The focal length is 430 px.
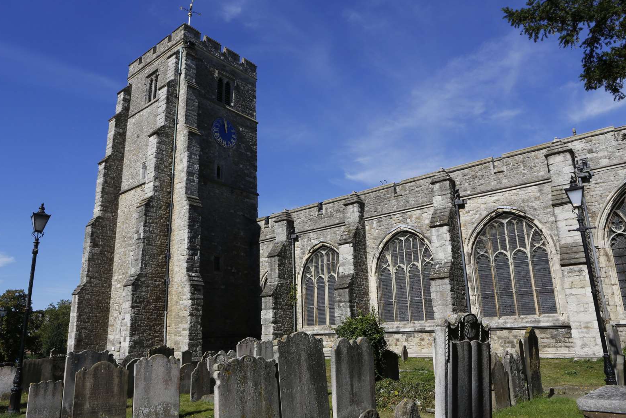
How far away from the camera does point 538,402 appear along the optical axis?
27.3 ft

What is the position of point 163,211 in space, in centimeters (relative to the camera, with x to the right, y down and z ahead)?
(-687, 12, 1963)

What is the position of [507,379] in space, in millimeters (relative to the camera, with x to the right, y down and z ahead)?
(3865, 3392, 8574)

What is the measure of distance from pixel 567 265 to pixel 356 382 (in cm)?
956

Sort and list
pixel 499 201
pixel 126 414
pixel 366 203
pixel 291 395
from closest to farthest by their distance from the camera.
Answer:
pixel 291 395, pixel 126 414, pixel 499 201, pixel 366 203

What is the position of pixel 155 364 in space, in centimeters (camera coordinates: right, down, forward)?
(-325, 320, 877)

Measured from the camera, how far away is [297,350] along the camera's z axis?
653cm

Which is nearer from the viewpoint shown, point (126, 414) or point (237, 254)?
point (126, 414)

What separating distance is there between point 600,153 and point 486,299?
6.33 m

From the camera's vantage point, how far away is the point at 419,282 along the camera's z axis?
58.2 feet

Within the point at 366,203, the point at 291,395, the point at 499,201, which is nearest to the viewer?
the point at 291,395

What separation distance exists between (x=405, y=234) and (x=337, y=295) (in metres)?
3.93

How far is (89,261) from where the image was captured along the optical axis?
67.4 feet

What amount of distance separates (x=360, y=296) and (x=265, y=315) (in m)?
4.70

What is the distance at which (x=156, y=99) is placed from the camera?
22446 millimetres

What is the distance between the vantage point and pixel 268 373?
6050 millimetres

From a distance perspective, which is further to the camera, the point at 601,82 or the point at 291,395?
the point at 601,82

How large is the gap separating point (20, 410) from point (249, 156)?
53.9 feet

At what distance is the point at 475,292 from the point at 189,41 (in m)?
18.6

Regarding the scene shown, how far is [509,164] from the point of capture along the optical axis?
53.6 ft

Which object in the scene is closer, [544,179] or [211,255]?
[544,179]

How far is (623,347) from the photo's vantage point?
1280 cm

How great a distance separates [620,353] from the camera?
33.4 feet
